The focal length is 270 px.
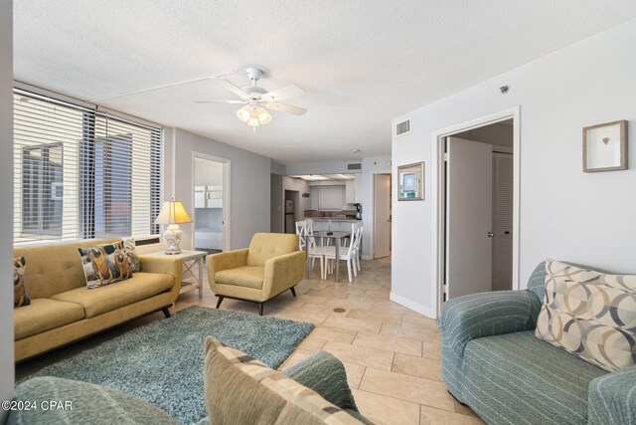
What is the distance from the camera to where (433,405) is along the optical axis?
1736 mm

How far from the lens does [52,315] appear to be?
202 cm

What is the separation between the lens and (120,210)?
145 inches

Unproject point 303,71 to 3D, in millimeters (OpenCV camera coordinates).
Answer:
(-133, -1304, 2502)

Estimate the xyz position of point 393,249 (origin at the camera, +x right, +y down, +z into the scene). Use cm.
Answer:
(107, 53, 387)

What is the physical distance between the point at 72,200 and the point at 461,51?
4.34 meters

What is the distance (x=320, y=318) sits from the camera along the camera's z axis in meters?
3.07

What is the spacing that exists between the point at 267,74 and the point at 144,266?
2565 mm

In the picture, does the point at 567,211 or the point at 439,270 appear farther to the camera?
the point at 439,270

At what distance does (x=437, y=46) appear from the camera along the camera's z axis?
2090 mm

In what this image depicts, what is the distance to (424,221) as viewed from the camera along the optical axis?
332 centimetres

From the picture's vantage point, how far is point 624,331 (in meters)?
1.29

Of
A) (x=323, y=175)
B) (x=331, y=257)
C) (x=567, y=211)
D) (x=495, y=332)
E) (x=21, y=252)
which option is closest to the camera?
(x=495, y=332)

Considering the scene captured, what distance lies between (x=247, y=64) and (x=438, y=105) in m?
2.17

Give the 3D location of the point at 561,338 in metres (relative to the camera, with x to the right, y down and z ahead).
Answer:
(1.34, 0.69, 1.49)

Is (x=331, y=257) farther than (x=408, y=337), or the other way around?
(x=331, y=257)

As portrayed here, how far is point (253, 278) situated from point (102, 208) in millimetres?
2203

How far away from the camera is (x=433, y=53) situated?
219cm

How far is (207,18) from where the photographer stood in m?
1.80

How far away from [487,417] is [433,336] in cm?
124

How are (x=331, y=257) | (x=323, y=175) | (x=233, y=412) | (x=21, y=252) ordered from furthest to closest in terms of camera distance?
(x=323, y=175), (x=331, y=257), (x=21, y=252), (x=233, y=412)

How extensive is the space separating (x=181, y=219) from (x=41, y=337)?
74.0 inches

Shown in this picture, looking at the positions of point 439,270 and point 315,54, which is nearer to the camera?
point 315,54
